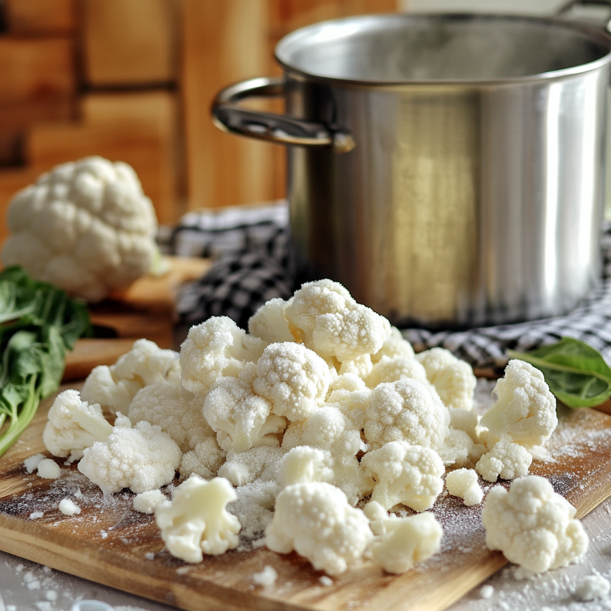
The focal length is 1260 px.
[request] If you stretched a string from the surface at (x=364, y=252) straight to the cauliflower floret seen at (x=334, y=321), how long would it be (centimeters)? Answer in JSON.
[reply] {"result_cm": 16}
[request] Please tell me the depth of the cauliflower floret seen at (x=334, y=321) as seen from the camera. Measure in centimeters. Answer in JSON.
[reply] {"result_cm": 69}
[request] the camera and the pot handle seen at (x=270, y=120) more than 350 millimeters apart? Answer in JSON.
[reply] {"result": true}
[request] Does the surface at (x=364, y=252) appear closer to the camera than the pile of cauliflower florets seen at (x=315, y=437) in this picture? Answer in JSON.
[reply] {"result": false}
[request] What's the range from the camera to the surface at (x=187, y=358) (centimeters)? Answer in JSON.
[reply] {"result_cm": 70}
